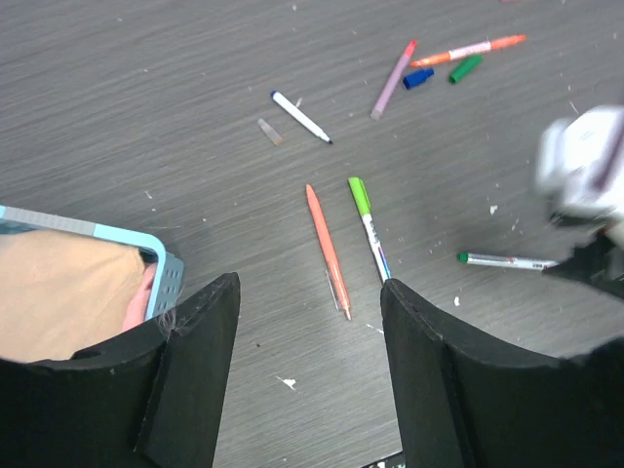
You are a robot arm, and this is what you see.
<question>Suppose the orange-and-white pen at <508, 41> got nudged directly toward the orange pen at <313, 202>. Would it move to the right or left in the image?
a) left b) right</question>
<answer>a</answer>
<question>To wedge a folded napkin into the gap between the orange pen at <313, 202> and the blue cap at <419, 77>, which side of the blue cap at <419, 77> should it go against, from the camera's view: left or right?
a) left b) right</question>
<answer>a</answer>
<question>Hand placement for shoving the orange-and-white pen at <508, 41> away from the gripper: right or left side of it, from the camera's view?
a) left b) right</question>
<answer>a</answer>
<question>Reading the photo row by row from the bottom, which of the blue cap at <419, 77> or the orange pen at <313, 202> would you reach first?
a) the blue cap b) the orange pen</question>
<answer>b</answer>
